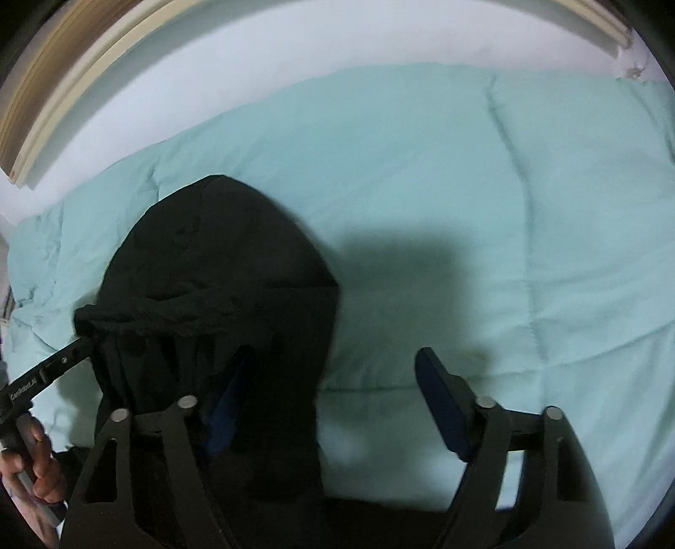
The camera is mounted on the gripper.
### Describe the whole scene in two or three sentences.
A wide-angle view shows a pale blue-green quilted cover with a piece of black fabric on its left side. Two dark gripper fingers with round grey joints come in from the bottom, and a hand holding a dark, labelled handle-like part is visible at the left edge. Above the cover are a white surface and curved-looking light wooden trim.

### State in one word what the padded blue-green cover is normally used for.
Bedding

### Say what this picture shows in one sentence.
A black piece of fabric lies on a pale blue-green quilted cover, with dark gripper fingers reaching in from the bottom and part of a hand at the left edge.

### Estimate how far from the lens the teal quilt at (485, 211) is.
18.7 cm

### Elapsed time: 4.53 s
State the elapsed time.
4.53 s

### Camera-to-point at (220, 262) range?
18.4 cm

